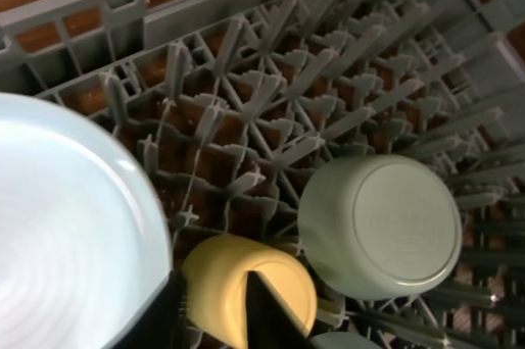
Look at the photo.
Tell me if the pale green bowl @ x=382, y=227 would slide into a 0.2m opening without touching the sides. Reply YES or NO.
YES

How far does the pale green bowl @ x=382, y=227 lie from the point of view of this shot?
About 22.2cm

